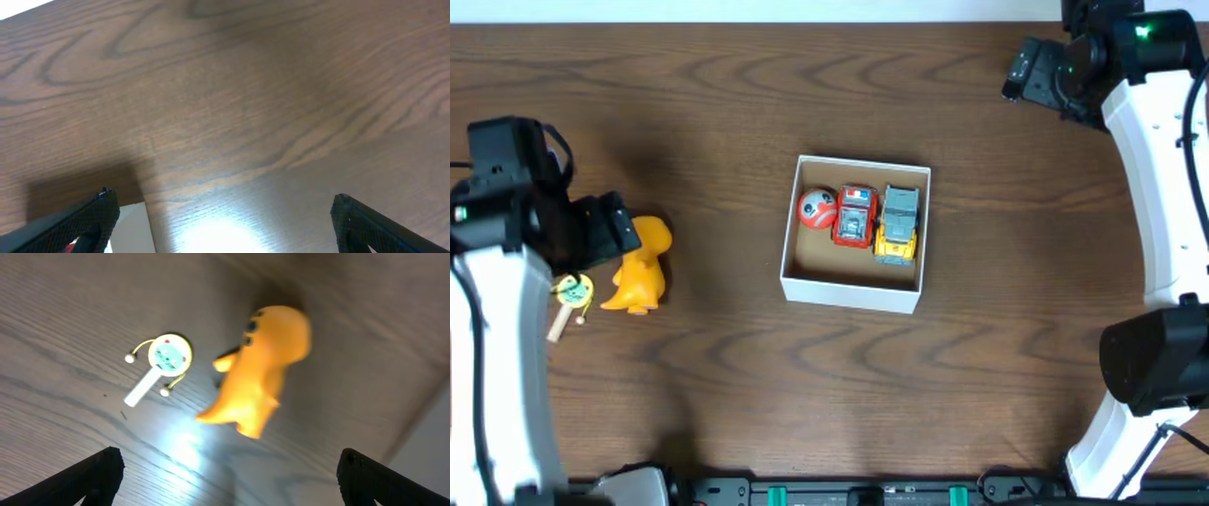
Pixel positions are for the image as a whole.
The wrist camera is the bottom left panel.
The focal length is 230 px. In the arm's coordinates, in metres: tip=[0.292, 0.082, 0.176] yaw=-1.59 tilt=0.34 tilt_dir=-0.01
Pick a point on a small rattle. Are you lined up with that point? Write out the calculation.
Small rattle: at (161, 364)
Going straight down, the gripper lands at: (226, 397)
Offset right in the picture ≈ -0.079 m
Offset up in the picture ≈ 0.030 m
Picture right, in the arm's axes = (cos(yaw), sin(yaw)) = (cos(-1.59), sin(-1.59)) = (-0.019, -1.000)
Picture up, in the arm's axes = (-sin(yaw), cos(yaw)) = (1.000, -0.019)
Move = offset right × picture right + offset up × picture up = -0.079 × (-0.019, -1.000) + 0.030 × (1.000, -0.019) = (0.032, 0.078) m
New position = tip + move = (0.292, 0.082) + (0.032, 0.078) = (0.324, 0.160) m
Length of the move = √(0.032² + 0.078²) = 0.084 m
Lined up (within 0.02 m)? 0.084 ≥ 0.02, so no
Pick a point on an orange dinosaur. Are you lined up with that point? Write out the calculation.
Orange dinosaur: at (263, 368)
Going straight down, the gripper lands at: (226, 397)
Offset right in the picture ≈ 0.035 m
Offset up in the picture ≈ 0.031 m
Picture right, in the arm's axes = (cos(yaw), sin(yaw)) = (cos(-1.59), sin(-1.59)) = (-0.019, -1.000)
Picture up, in the arm's axes = (-sin(yaw), cos(yaw)) = (1.000, -0.019)
Move = offset right × picture right + offset up × picture up = 0.035 × (-0.019, -1.000) + 0.031 × (1.000, -0.019) = (0.030, -0.036) m
New position = tip + move = (0.292, 0.082) + (0.030, -0.036) = (0.322, 0.046) m
Length of the move = √(0.030² + (-0.036)²) = 0.047 m
Lined up (within 0.02 m)? 0.047 ≥ 0.02, so no
